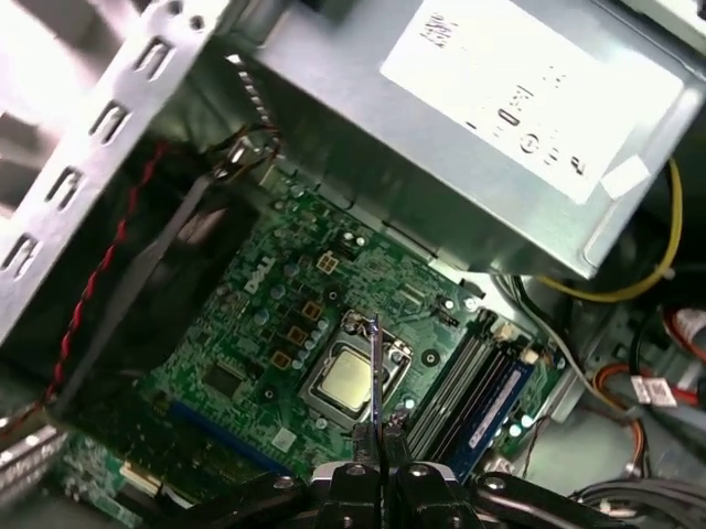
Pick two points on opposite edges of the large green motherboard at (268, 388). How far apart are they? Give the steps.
Real size ≈ 18.1 cm
Edge pixels: (184, 495), (387, 238)
Size in pixels = √((387 - 184)² + (495 - 238)²) = 328 px
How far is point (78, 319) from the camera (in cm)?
12.9
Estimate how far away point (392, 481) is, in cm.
11.8
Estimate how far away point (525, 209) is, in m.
0.14
